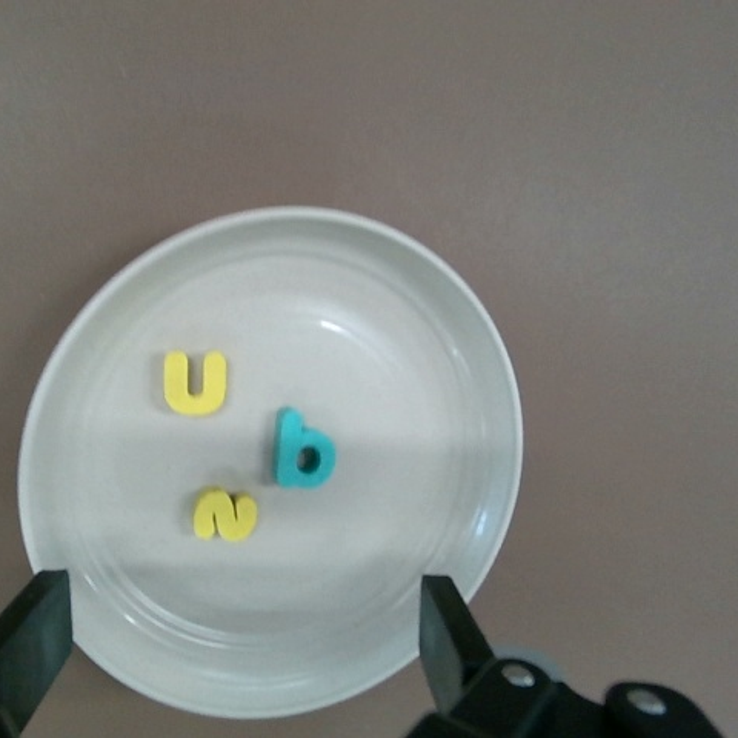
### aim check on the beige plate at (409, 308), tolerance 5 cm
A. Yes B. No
B. No

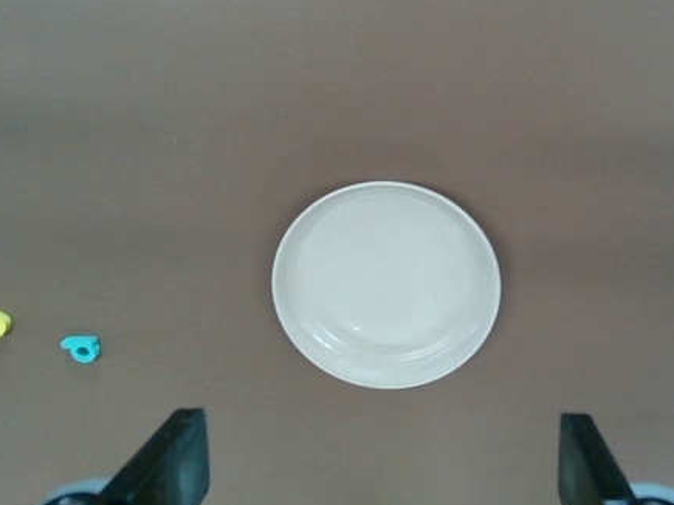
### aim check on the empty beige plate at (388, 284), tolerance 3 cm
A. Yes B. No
B. No

